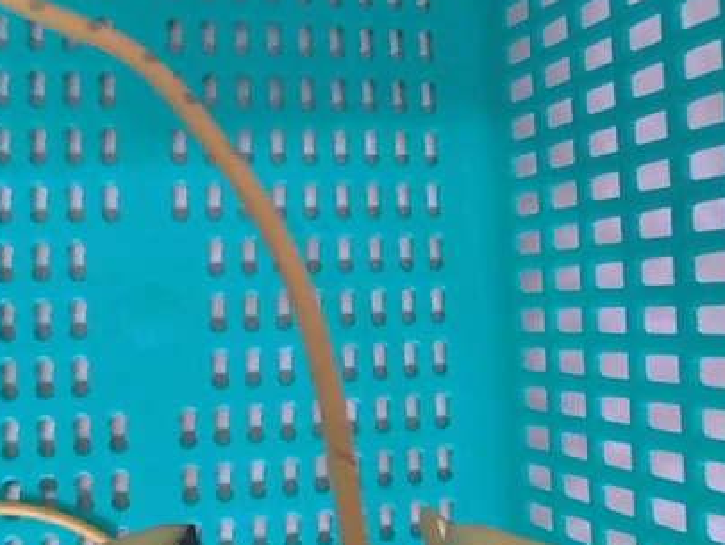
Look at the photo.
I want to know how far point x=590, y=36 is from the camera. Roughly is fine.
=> 18 cm
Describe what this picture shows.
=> A tan cable or tube curves across the inside of a teal plastic basket with perforated surfaces, with the tips of a gripper at the bottom edge.
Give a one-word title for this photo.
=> Basket
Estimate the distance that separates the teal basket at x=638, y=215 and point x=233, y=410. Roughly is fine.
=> 11 cm
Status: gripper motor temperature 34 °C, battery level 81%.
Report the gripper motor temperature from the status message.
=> 34 °C
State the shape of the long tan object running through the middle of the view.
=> It is long, thin and curved like an arc.
